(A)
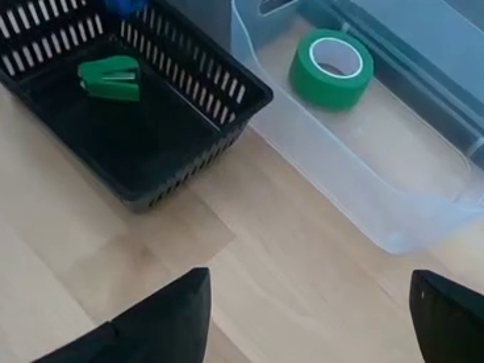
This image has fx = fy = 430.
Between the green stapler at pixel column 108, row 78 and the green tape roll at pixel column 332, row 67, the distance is 17cm.
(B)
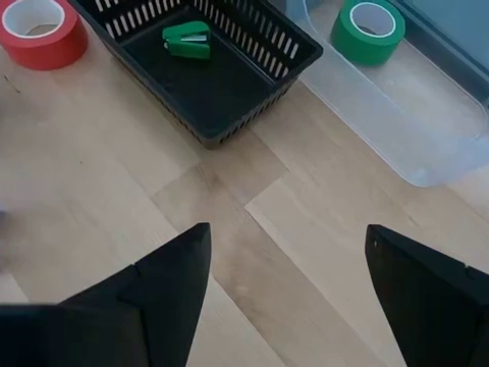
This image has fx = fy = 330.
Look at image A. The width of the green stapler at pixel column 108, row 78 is 4cm.
